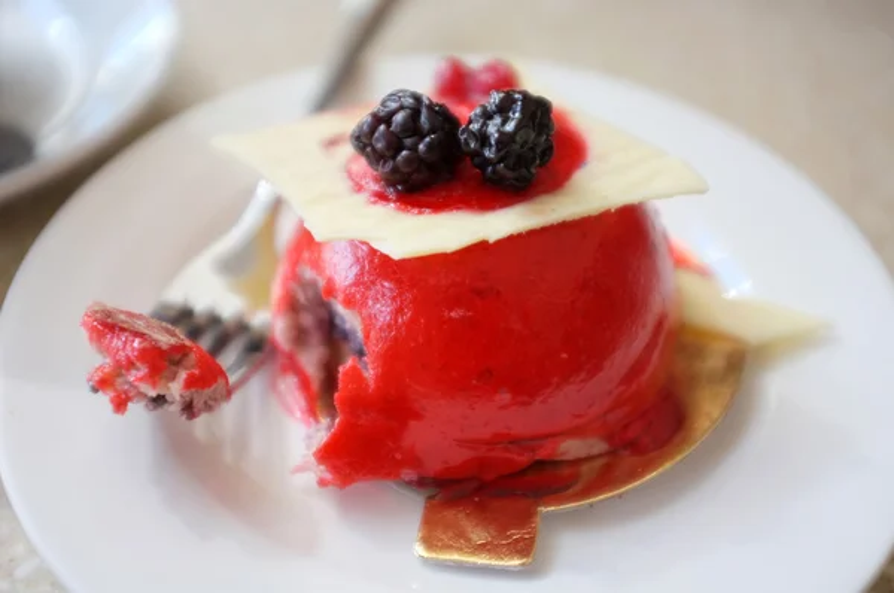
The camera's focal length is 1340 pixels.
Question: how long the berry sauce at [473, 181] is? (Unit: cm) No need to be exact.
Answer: 4 cm, roughly.

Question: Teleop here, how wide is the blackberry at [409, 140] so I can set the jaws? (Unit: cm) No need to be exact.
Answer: That'd be about 2 cm.

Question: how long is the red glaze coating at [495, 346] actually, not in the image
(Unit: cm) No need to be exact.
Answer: I make the red glaze coating at [495, 346] about 7 cm.

